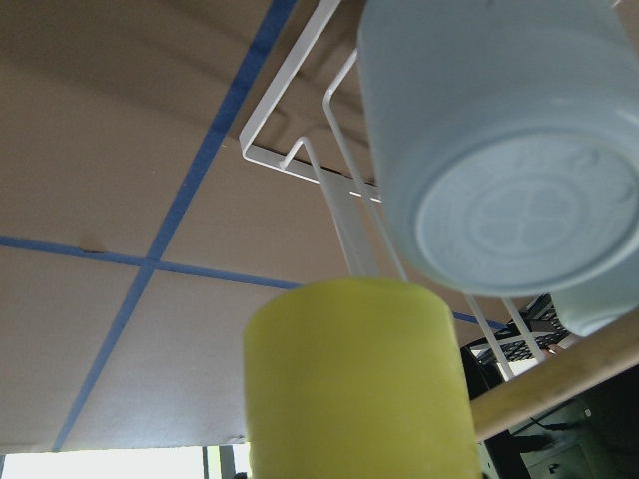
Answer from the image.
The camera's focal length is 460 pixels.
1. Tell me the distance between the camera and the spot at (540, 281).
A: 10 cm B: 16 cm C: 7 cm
A
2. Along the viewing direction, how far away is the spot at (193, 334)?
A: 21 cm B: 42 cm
B
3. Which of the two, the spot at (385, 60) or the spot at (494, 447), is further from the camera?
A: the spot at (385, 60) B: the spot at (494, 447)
B
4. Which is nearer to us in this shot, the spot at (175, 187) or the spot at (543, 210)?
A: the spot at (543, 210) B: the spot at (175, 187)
A
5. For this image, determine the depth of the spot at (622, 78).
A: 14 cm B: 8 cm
B
